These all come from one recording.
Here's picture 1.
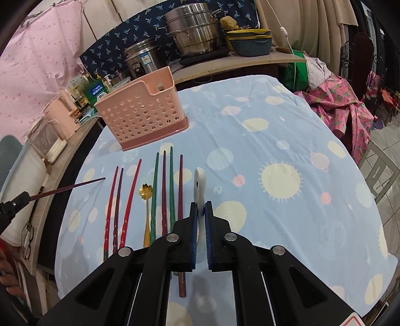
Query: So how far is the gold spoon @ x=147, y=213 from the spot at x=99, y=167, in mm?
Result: Roughly 239 mm
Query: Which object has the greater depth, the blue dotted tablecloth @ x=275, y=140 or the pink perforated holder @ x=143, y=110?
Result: The pink perforated holder
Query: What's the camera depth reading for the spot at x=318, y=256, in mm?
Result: Roughly 125 mm
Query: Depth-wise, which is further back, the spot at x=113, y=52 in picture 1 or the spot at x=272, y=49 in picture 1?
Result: The spot at x=113, y=52 in picture 1
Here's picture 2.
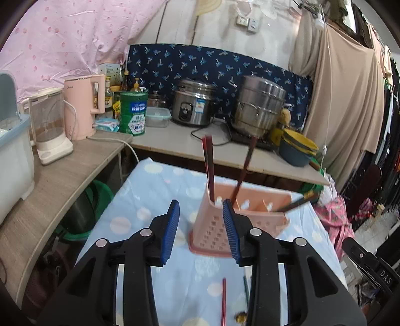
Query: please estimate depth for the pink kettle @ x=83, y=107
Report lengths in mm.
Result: Roughly 419 mm
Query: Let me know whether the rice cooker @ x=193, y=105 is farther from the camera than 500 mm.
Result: Yes
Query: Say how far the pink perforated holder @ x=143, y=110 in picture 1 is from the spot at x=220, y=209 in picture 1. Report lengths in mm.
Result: Roughly 249 mm
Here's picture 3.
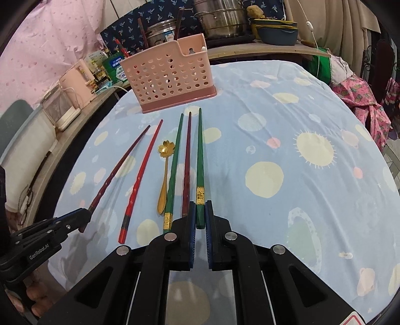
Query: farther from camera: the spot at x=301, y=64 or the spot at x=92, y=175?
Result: The spot at x=301, y=64
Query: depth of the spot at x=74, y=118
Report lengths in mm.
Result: Roughly 513 mm
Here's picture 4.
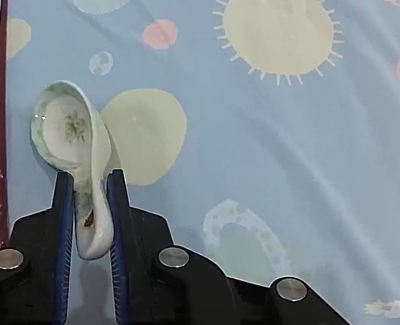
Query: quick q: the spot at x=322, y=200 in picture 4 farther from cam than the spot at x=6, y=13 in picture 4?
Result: No
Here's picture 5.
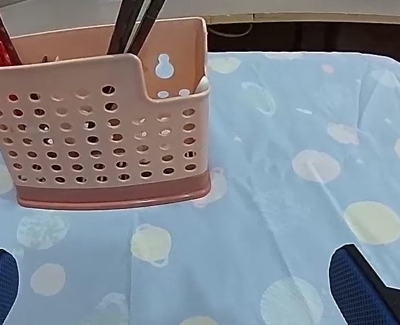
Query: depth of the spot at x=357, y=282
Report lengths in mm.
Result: Roughly 89 mm
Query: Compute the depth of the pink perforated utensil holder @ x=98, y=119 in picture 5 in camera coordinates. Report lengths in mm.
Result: Roughly 280 mm
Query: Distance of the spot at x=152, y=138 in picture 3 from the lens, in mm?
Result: Roughly 266 mm
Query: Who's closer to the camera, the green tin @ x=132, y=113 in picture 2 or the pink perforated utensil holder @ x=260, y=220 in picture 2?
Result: The pink perforated utensil holder
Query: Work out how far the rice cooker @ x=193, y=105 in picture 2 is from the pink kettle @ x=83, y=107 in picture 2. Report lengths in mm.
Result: Roughly 544 mm
